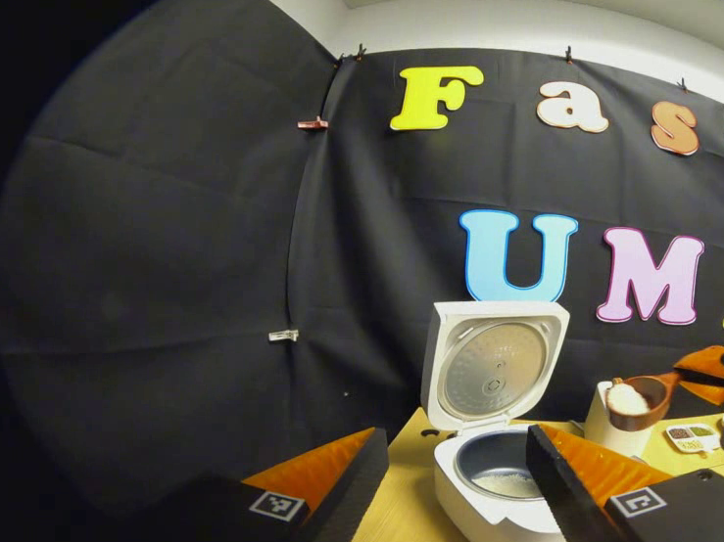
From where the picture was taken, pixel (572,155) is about 70.9 centimetres away.
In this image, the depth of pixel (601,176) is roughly 67.7 centimetres.
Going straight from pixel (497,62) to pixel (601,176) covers 58.9 centimetres.
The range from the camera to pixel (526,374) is 44.7 centimetres.
